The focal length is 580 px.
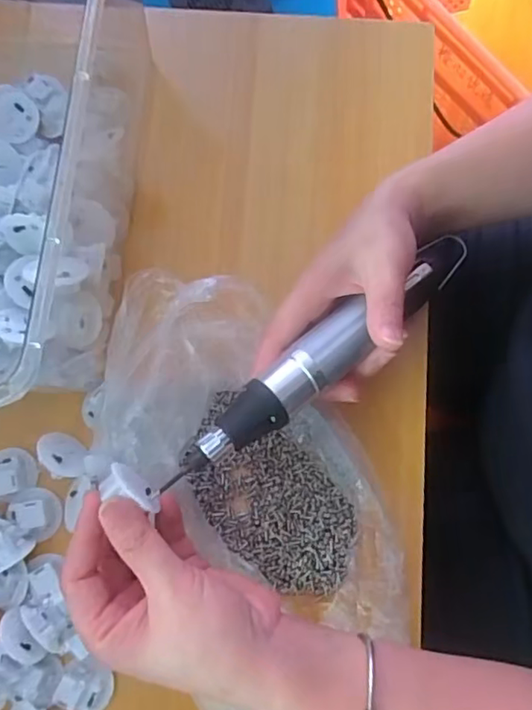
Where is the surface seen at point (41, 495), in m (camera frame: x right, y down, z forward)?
(-0.138, 0.088, 0.372)

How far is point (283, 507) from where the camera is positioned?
1.173 ft

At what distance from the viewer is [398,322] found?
0.974 feet

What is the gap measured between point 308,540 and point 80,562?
0.440 feet

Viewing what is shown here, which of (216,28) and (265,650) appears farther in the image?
(216,28)

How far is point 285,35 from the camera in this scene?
1.425ft

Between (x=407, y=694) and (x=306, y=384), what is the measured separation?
15.9 centimetres

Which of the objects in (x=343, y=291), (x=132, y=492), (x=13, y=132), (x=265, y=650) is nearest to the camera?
(x=265, y=650)

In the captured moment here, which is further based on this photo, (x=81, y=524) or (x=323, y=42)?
(x=323, y=42)

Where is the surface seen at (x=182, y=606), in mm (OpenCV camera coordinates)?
(-36, 113, 262)

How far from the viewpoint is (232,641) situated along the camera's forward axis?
0.847ft

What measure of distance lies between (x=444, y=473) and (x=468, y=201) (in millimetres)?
221

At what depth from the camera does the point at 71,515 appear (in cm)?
36.3

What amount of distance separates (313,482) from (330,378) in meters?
0.076

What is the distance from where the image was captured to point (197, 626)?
0.259 m

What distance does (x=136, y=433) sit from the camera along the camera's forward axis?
330 millimetres

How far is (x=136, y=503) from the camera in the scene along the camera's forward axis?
0.949 ft

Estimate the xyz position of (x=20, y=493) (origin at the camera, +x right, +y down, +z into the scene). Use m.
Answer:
(-0.150, 0.086, 0.371)

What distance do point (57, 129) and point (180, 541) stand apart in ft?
0.963

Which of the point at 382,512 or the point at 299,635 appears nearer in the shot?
the point at 299,635

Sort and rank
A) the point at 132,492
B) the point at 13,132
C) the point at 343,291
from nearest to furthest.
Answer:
the point at 132,492
the point at 343,291
the point at 13,132

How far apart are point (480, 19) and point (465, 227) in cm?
49.6

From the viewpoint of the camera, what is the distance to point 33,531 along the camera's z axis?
0.365 meters
